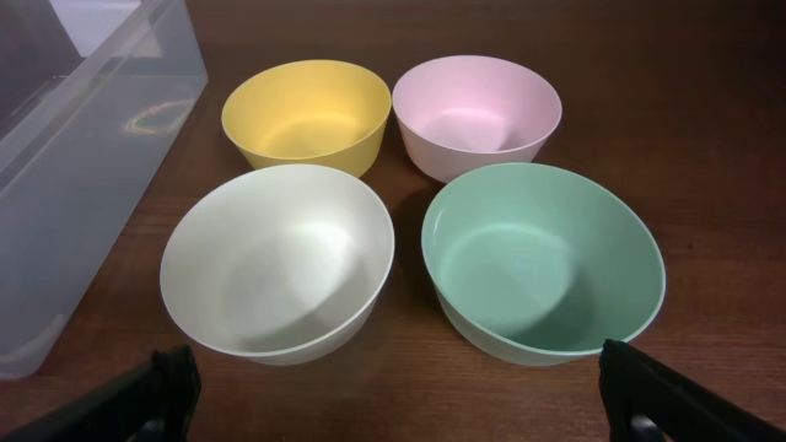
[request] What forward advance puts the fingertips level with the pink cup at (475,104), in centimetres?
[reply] 27.7 centimetres
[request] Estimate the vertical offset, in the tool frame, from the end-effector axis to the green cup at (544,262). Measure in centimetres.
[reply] down by 5.6 centimetres
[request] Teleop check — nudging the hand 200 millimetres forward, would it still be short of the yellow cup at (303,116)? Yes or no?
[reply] yes
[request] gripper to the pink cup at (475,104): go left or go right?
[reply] right
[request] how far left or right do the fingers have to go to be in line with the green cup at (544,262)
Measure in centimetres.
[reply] right by 9.6 centimetres
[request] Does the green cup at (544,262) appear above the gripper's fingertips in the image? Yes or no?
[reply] yes
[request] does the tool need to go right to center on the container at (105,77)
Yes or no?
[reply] no
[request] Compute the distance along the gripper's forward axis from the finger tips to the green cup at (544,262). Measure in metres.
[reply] 0.144 metres
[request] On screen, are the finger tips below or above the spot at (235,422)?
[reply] above
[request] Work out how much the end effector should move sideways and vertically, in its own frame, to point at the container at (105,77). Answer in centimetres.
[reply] left by 16.9 centimetres, up by 5.1 centimetres
